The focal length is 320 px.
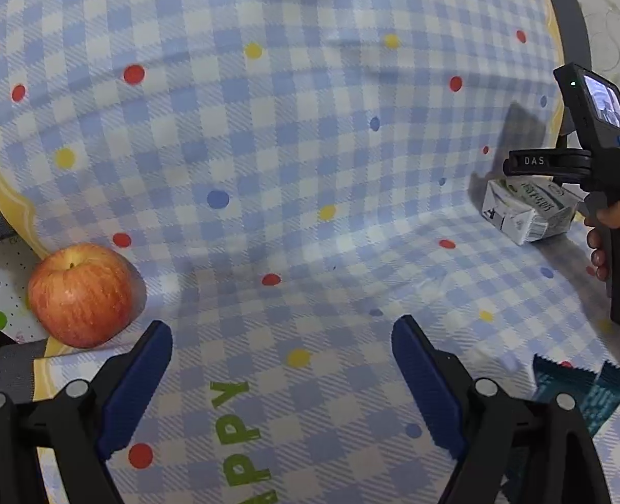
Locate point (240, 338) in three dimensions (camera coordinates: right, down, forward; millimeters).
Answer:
(-42, 54, 187)

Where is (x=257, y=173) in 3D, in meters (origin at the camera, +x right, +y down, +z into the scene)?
(-0.035, -0.052, 0.206)

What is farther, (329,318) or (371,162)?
(371,162)

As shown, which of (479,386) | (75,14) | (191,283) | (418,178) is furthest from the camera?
(418,178)

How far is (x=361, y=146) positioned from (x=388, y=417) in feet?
0.613

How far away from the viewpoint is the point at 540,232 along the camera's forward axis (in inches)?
10.13

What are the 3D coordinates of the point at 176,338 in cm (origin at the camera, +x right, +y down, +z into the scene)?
(-8.6, 5.7, 18.8)

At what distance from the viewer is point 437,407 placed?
76 mm

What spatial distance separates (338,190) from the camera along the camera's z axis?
0.247 m

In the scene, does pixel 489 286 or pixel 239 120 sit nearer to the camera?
pixel 239 120

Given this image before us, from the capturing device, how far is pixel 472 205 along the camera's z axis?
310 millimetres

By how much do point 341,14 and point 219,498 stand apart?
0.291 metres

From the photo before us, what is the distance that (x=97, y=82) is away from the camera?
5.24 inches

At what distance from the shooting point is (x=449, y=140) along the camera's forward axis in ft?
0.855

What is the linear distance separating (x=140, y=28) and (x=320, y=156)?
15.0cm

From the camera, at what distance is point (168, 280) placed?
9.36 inches

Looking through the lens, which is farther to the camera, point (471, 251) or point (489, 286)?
point (471, 251)

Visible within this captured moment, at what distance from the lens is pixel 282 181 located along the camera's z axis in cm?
21.9

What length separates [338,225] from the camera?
268 millimetres

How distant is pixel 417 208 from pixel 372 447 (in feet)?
0.739

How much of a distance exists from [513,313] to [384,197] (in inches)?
5.81

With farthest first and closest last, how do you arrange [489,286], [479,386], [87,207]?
[489,286], [87,207], [479,386]

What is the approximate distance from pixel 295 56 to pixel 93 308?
0.674ft
